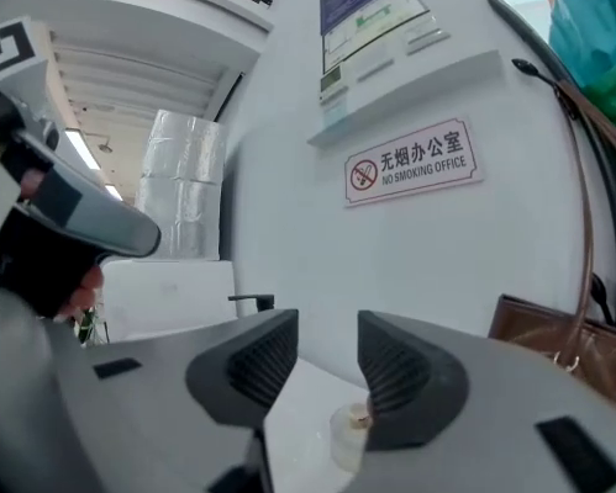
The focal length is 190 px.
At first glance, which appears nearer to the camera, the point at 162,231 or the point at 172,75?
the point at 162,231

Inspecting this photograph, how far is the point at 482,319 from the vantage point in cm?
18.6

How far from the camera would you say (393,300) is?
29.3 cm

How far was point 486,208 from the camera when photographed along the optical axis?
0.181 meters

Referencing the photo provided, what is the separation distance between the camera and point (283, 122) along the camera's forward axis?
560 millimetres

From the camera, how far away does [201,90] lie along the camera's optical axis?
1.362 meters

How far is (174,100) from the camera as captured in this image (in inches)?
55.82

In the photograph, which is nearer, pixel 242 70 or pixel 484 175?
pixel 484 175

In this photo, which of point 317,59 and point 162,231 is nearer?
point 317,59

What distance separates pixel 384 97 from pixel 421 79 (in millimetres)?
72

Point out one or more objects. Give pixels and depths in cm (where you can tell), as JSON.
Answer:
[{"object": "bottle", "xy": [346, 435]}, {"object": "no-smoking sign", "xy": [409, 163], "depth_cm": 26.5}]

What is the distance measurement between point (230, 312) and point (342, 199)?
64.7 centimetres

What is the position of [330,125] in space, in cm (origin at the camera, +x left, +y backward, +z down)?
(-4.5, -34.3, -25.8)

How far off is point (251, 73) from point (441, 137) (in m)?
1.367

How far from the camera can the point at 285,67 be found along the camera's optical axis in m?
0.581

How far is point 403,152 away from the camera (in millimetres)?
272

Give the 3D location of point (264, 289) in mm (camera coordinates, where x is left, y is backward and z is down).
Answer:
(142, -613, 142)

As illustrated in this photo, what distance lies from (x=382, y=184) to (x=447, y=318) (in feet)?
0.803
